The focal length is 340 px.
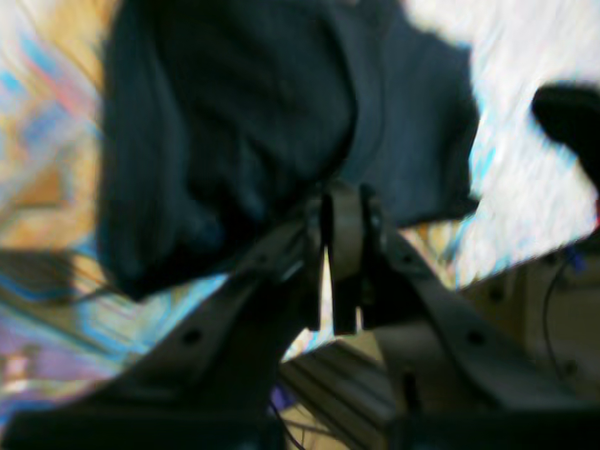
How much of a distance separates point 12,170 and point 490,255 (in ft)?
1.265

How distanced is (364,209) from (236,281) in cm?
4.2

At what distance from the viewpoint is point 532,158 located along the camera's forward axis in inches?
15.87

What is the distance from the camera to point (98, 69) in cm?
15.9

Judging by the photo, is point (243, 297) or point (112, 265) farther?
point (112, 265)

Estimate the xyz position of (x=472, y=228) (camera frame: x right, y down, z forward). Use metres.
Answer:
(0.177, 0.003, 0.329)

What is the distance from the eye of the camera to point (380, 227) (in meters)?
0.093

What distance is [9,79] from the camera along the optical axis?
0.474 ft

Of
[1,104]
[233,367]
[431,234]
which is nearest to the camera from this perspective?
[233,367]

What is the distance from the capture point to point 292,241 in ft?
0.306

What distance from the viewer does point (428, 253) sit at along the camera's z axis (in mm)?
290

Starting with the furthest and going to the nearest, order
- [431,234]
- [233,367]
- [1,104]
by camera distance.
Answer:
1. [431,234]
2. [1,104]
3. [233,367]

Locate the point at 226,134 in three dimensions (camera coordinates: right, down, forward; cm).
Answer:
(-3.3, -4.2, 16.1)

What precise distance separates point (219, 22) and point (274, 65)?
0.098 ft

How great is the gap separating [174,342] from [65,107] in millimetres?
136

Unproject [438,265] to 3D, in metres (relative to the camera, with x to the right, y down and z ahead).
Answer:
(0.128, 0.037, 0.300)

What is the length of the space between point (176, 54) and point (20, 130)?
69 millimetres

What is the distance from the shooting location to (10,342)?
14.8 centimetres

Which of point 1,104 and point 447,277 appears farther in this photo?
point 447,277

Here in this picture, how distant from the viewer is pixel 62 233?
0.511 ft

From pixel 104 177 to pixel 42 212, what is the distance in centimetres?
2.7

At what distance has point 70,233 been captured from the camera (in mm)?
157

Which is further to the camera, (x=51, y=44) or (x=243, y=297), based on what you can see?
(x=51, y=44)
